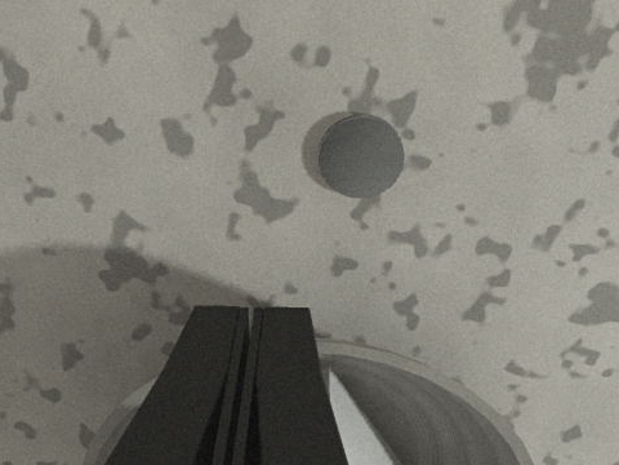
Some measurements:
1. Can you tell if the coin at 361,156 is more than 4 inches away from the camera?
Yep
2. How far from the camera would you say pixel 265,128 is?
About 6.0 inches.
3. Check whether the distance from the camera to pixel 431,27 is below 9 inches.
Yep
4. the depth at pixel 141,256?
About 6.7 inches.
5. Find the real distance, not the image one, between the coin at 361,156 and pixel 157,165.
Just about 1.9 inches.
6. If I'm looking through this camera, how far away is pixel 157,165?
I'd say 6.2 inches.
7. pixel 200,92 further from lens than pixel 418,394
Nope
